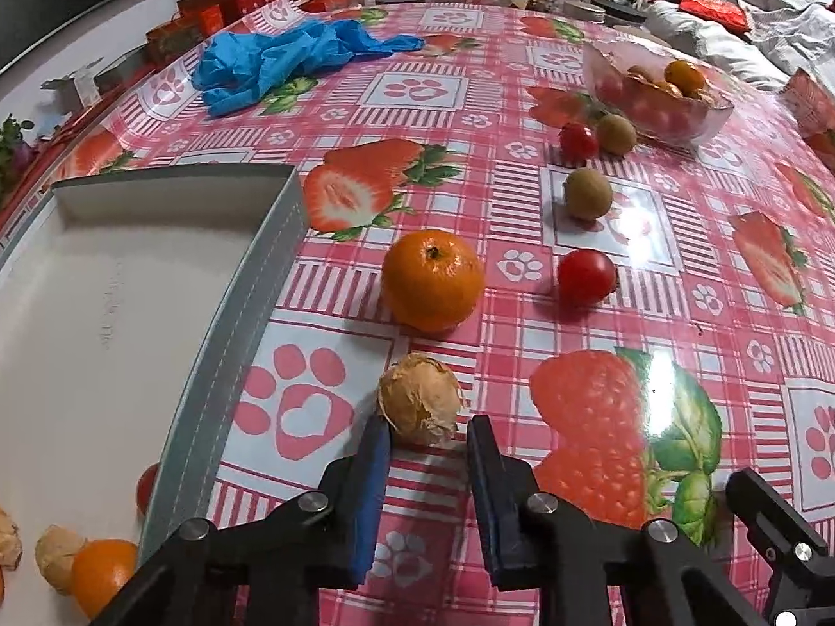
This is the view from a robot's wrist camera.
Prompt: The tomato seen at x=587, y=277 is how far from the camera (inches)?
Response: About 6 in

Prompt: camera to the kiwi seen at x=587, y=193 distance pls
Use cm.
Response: About 17 cm

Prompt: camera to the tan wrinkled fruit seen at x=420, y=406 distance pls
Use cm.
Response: About 11 cm

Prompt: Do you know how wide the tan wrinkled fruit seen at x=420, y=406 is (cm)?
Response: About 3 cm

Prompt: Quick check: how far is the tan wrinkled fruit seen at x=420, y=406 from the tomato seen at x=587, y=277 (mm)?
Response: About 83 mm

